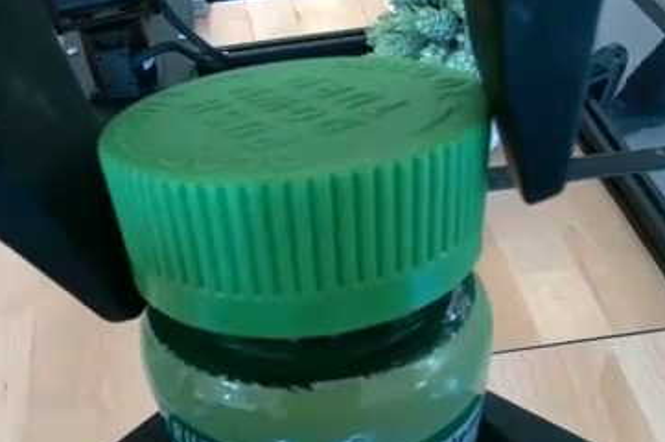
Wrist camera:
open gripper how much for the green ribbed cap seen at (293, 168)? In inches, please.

1.5

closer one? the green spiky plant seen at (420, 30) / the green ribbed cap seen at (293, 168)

green ribbed cap

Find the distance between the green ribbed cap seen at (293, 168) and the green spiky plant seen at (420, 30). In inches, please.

15.1

